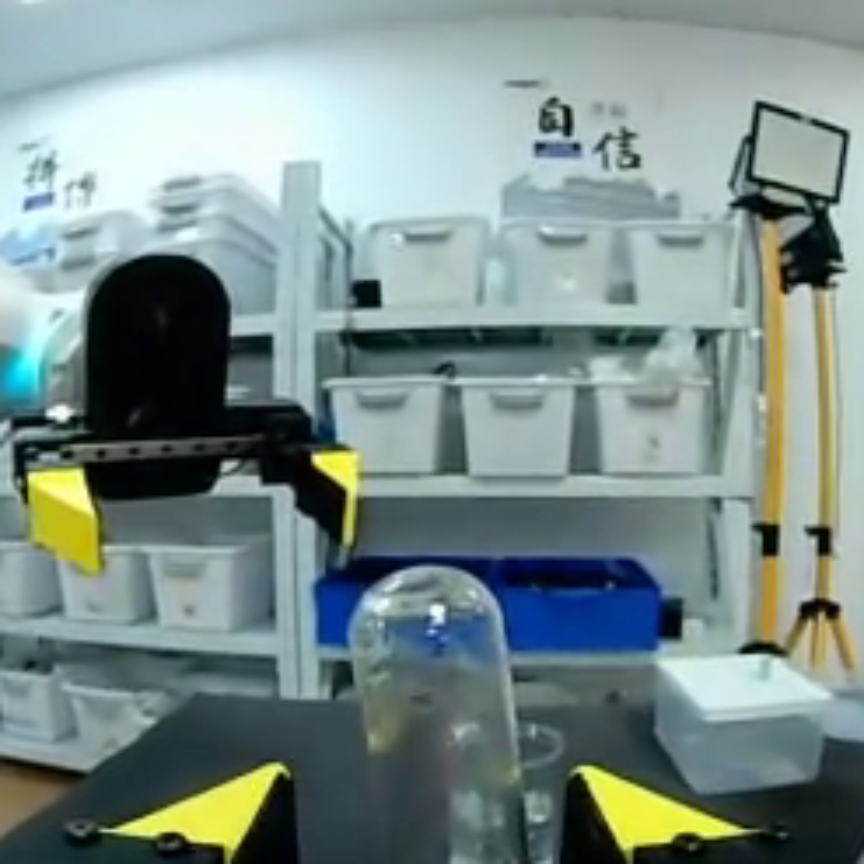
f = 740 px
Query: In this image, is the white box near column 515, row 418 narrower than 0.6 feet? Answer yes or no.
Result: No.
